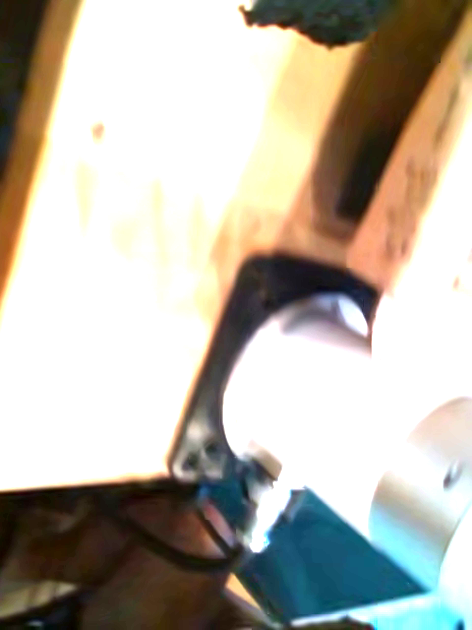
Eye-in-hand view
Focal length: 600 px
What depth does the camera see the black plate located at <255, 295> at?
34.2 cm
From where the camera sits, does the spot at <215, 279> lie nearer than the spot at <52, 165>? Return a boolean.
false
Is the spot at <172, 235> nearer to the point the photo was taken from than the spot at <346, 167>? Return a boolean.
true
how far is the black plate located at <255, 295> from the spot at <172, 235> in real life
6.6 cm
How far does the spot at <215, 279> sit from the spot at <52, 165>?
10.7 cm
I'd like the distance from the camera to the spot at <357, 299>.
39.5 cm
